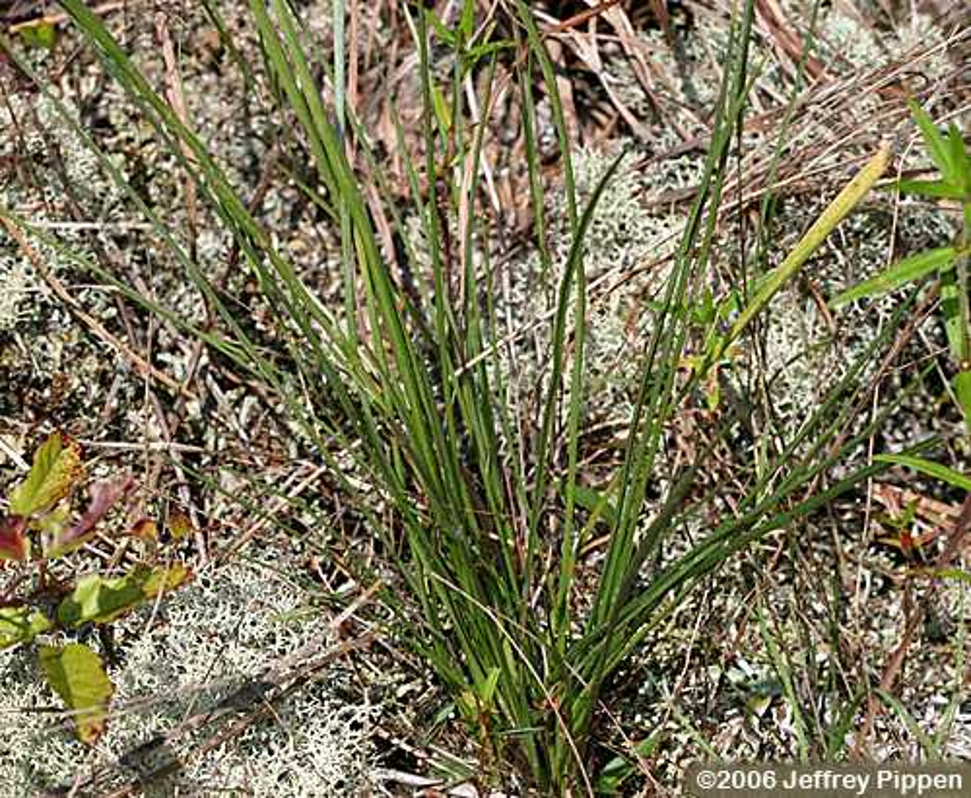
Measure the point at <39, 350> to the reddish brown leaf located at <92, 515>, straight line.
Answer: About 15 cm, straight-line.
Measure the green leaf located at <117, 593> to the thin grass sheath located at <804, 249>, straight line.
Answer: About 26 cm, straight-line.
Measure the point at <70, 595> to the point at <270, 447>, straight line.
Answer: About 12 cm, straight-line.
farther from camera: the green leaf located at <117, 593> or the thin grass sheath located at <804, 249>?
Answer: The green leaf is further away.
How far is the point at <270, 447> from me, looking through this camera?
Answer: Approximately 71 cm.
